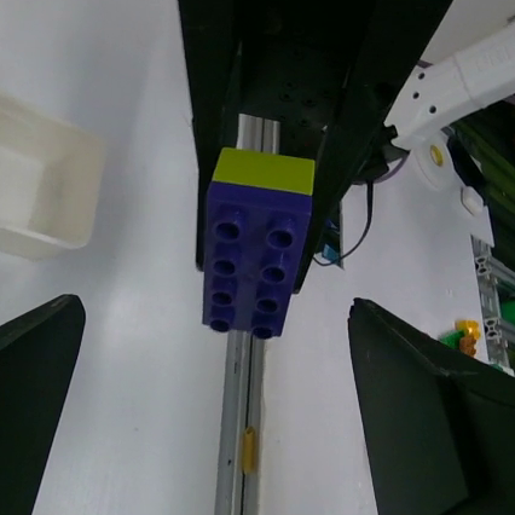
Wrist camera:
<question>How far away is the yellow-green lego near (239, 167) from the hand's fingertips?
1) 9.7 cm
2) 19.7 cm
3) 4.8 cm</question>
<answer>3</answer>
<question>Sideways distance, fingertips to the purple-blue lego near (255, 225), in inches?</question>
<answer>right: 0.6 in</answer>
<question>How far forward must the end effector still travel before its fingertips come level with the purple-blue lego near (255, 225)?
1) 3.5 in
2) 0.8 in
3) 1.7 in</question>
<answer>2</answer>
